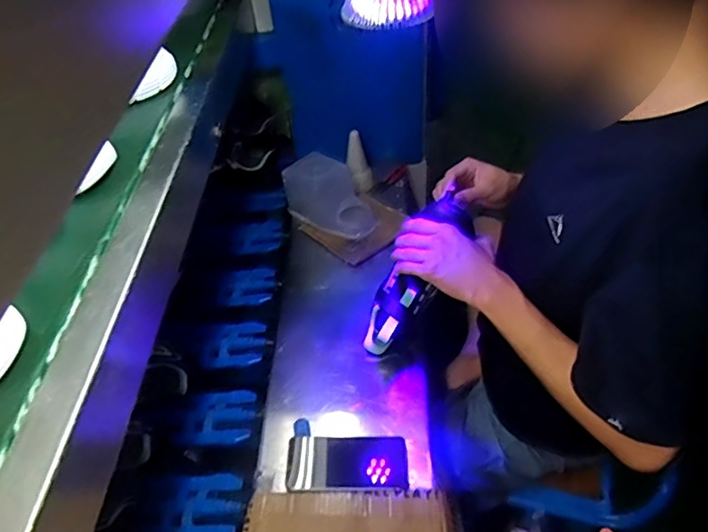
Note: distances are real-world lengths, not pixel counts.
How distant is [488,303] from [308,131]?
0.70 metres

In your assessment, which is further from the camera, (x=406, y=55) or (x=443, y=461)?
(x=406, y=55)

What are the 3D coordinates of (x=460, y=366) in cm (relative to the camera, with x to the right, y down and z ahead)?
(19.8, 18.6, 103.4)

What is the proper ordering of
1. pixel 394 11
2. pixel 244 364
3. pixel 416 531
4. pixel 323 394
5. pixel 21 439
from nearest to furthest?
pixel 21 439
pixel 394 11
pixel 416 531
pixel 323 394
pixel 244 364

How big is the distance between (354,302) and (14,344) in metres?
0.60

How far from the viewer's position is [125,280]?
0.49 metres

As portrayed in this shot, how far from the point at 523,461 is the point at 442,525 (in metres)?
0.27

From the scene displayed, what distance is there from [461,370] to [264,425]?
0.40 meters

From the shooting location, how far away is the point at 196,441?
2.711ft

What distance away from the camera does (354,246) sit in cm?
105.7

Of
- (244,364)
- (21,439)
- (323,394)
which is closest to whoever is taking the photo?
(21,439)

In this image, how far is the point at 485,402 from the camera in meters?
0.90

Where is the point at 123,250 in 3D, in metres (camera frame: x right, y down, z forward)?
(-0.216, -0.015, 0.510)

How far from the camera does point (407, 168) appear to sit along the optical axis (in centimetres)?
129.3

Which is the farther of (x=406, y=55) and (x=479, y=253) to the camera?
(x=406, y=55)

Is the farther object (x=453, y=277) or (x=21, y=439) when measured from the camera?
(x=453, y=277)

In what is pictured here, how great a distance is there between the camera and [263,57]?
112.4cm

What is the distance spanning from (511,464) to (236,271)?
62.5cm

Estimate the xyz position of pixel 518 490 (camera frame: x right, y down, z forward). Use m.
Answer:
(0.271, 0.370, 0.919)

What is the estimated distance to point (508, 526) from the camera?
3.222 ft

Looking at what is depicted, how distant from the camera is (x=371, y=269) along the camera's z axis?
100.8 cm

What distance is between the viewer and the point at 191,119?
27.84 inches

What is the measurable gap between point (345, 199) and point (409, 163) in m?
0.25
